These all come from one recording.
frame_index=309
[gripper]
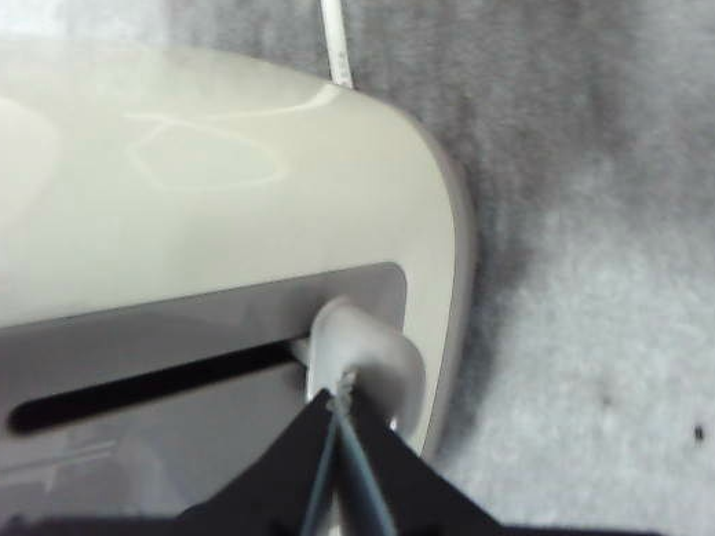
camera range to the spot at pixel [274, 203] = 13.9 cm
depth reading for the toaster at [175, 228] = 12.2 cm
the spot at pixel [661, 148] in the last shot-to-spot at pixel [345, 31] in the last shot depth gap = 8.1 cm
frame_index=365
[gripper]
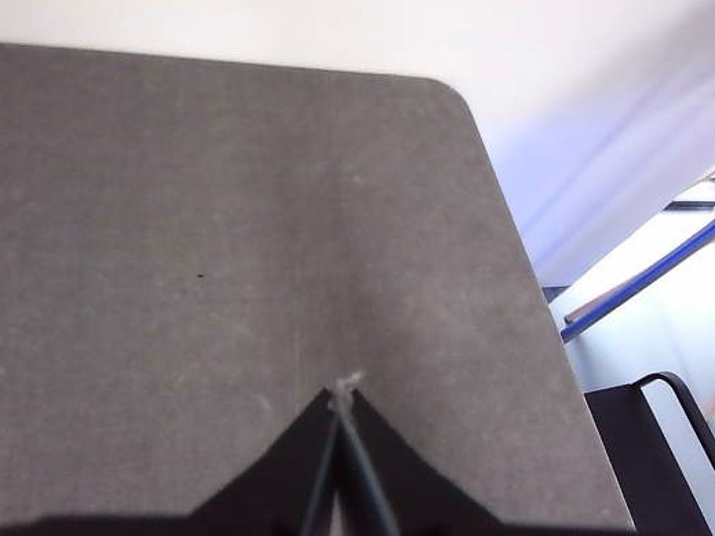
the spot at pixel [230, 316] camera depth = 56.7 cm
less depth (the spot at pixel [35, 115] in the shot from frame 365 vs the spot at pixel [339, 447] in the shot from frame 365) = the spot at pixel [339, 447] in the shot from frame 365
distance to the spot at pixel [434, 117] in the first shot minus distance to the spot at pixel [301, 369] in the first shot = 5.7 cm
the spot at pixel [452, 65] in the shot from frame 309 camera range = 19.6 cm
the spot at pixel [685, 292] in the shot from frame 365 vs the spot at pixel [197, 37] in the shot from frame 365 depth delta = 125.2 cm
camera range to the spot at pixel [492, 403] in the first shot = 20.3 cm
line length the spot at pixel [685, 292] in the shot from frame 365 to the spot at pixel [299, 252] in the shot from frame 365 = 170.7 cm
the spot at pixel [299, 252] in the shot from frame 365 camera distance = 62.8 cm
